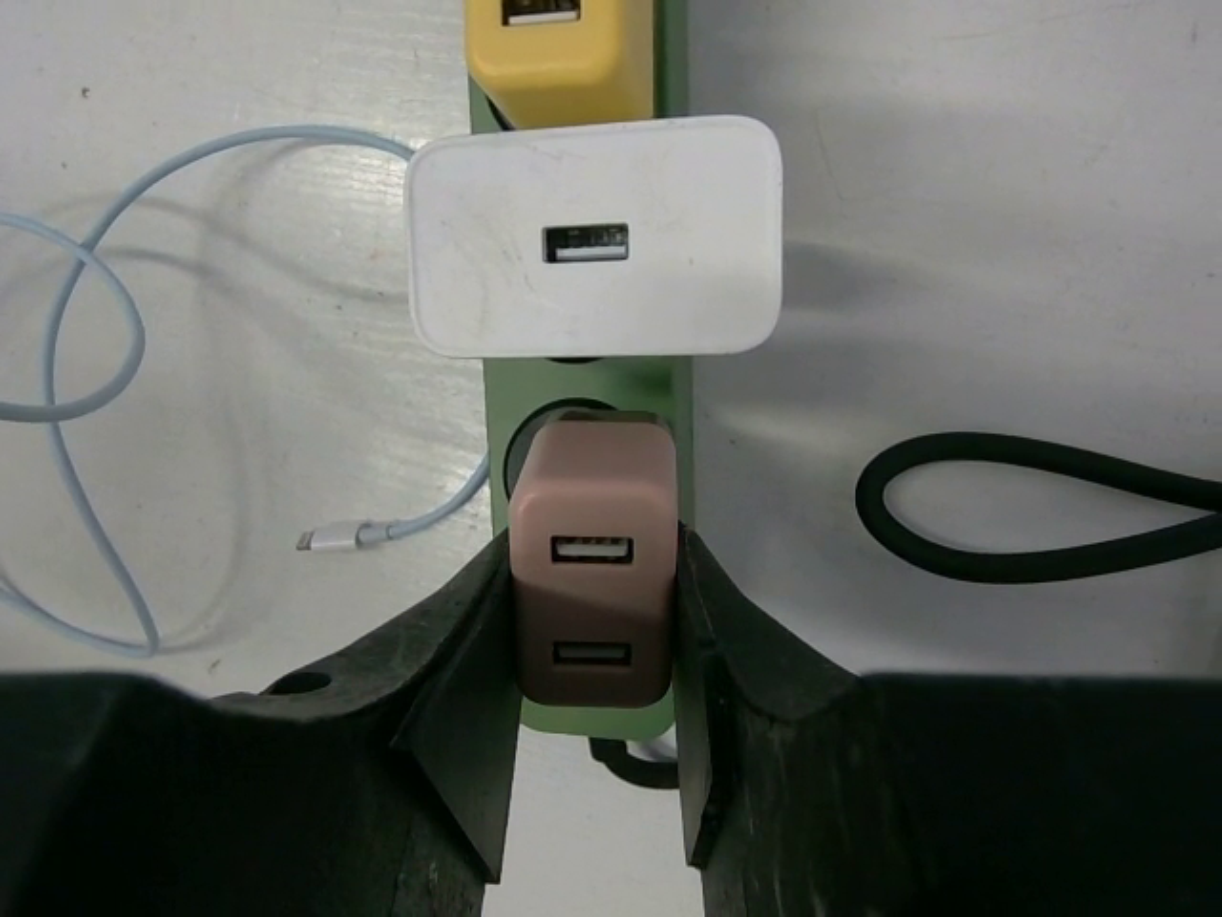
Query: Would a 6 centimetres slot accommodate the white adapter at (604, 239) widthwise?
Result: Yes.
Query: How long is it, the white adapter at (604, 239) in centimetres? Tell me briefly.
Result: My estimate is 5.3 centimetres.
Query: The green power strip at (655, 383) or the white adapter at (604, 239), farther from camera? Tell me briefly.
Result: The green power strip is farther.
